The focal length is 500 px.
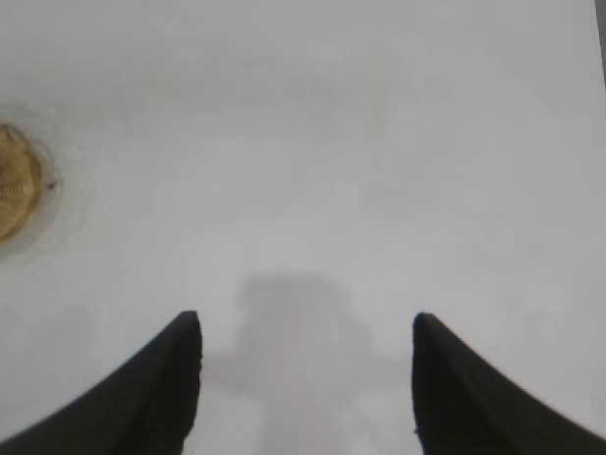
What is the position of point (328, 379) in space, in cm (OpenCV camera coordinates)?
(2.1, 12.6, 41.9)

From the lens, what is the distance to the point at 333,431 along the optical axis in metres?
0.412

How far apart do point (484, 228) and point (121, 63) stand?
14.11 inches

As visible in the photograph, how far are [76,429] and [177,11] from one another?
0.465 metres

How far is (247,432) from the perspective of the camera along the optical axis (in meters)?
0.410

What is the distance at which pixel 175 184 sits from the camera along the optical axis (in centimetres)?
44.3

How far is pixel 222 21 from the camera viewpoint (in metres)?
0.470

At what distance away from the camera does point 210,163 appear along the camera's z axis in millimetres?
447

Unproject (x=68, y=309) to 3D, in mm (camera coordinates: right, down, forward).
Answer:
(-193, 67, 422)

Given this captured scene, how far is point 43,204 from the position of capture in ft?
1.430

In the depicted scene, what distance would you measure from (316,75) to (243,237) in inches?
6.52

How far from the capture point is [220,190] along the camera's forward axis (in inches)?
17.45

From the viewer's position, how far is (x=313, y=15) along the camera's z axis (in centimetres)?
47.5

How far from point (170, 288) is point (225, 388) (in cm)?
9.4

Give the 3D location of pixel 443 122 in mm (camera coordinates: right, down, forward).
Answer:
(129, -97, 461)

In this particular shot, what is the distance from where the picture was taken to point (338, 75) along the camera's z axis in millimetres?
466

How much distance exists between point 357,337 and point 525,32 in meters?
0.330

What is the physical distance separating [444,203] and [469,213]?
24 millimetres
